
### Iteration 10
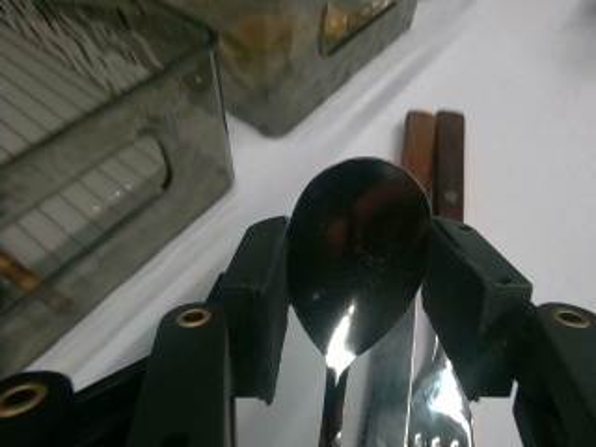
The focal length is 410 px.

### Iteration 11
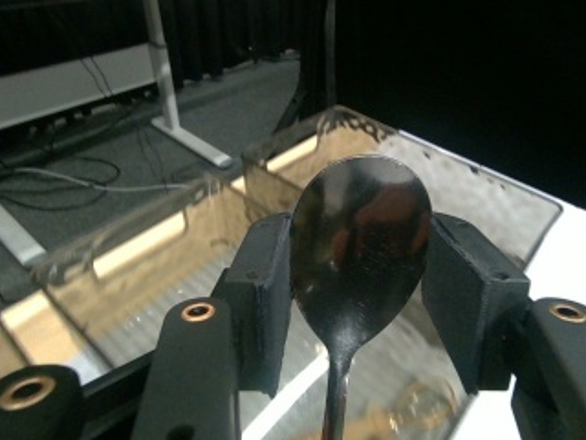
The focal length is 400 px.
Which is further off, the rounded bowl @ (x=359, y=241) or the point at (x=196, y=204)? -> the point at (x=196, y=204)
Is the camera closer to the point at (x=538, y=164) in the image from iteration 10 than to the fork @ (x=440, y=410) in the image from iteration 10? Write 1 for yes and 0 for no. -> 0
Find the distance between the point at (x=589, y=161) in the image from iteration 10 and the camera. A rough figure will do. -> 21cm
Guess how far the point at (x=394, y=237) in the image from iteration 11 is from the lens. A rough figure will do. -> 9cm
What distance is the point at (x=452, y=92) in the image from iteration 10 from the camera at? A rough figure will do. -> 24cm
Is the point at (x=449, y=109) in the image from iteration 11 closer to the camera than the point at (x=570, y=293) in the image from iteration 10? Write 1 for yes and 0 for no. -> 0
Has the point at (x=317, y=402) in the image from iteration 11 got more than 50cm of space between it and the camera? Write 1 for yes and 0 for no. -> 0
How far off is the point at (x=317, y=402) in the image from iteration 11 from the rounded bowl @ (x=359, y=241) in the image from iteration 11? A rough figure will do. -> 22cm
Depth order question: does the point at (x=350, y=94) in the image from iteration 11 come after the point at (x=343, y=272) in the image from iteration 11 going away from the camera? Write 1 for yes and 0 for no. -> 1
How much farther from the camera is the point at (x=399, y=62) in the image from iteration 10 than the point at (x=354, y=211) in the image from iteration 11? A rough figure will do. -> 16cm
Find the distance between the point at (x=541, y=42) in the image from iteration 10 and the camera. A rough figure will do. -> 28cm
